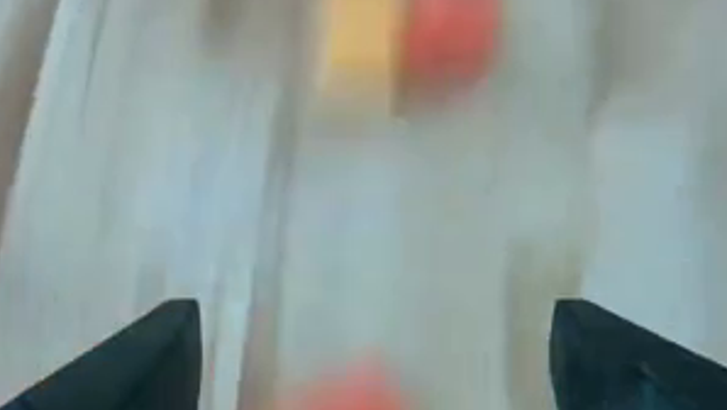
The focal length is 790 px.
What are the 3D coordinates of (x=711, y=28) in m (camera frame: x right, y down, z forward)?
(0.162, -0.083, 0.380)

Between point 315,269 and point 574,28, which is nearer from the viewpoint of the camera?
point 315,269

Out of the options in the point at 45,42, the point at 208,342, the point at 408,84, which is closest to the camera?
the point at 208,342

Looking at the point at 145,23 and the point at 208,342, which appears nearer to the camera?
the point at 208,342

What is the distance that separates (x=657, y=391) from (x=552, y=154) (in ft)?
0.851

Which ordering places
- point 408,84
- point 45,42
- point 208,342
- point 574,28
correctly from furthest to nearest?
point 574,28 → point 408,84 → point 45,42 → point 208,342

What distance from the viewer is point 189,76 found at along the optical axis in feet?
1.018

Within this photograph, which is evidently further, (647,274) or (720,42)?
(720,42)

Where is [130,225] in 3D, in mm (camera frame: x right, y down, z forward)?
(-85, 7, 283)

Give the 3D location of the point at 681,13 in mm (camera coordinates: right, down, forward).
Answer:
(148, -90, 380)

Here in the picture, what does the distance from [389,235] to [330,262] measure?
2.6 centimetres

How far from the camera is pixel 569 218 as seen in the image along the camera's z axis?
1.067 feet

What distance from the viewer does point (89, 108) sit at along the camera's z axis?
0.296 m

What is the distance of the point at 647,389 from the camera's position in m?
0.084

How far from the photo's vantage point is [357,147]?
315 mm

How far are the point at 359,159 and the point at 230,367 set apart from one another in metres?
0.095

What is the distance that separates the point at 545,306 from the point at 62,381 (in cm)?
25.3

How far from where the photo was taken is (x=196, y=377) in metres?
0.101

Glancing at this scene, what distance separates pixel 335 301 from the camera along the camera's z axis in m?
0.290

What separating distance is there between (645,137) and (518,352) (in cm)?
11.6

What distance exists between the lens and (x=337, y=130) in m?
0.316

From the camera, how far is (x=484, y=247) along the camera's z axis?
31.2 cm

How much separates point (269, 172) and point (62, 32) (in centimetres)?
10.0
